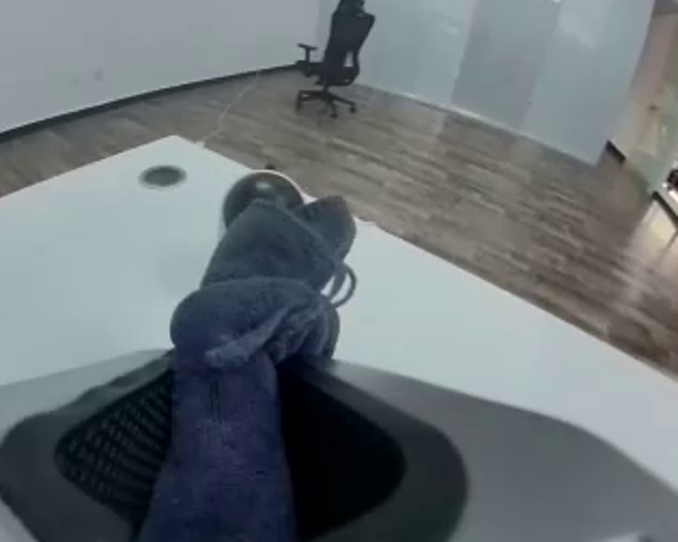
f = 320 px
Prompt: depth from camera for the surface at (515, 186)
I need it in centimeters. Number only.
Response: 251.9

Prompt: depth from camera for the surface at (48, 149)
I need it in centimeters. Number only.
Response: 146.5

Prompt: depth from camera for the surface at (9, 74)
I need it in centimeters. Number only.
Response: 115.8

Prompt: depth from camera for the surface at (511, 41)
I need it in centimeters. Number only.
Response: 320.4

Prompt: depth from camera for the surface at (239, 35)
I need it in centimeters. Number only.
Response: 286.0

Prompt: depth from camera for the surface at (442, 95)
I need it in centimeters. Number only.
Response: 383.8

